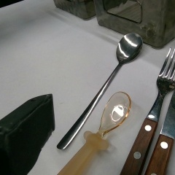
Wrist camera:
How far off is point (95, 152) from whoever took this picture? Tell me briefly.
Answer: 13.9 cm from the camera.
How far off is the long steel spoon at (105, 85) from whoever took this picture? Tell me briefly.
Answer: 19.6 cm from the camera.
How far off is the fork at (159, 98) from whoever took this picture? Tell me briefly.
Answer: 16.0 cm from the camera.
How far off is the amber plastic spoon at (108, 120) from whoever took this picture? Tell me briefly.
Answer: 15.8 cm from the camera.
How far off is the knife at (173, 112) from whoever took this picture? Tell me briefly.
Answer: 14.4 cm from the camera.
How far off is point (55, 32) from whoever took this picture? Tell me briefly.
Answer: 33.1 cm from the camera.
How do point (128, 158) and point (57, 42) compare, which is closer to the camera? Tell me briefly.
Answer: Point (128, 158).
